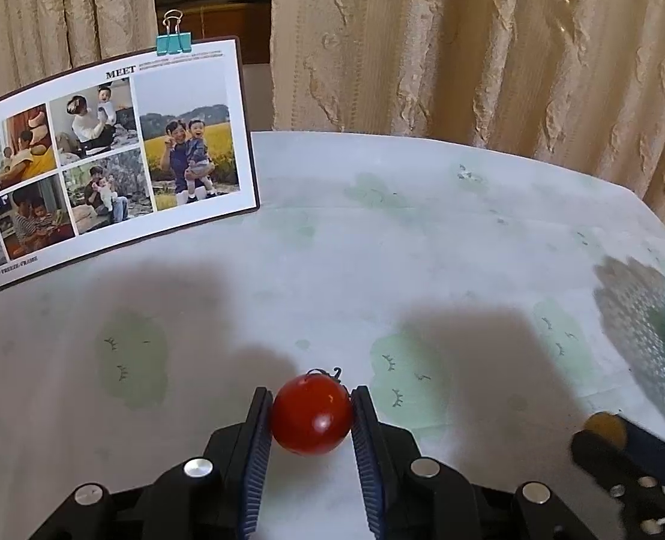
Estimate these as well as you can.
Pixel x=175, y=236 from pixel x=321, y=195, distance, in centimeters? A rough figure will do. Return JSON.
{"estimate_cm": 13}
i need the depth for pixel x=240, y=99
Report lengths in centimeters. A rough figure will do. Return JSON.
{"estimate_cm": 25}
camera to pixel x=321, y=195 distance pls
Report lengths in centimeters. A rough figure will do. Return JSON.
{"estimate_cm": 31}
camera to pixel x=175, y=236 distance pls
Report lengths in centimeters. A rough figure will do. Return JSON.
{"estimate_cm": 26}
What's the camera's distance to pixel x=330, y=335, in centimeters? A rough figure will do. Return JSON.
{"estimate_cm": 20}
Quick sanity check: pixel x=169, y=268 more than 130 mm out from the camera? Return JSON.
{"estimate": true}
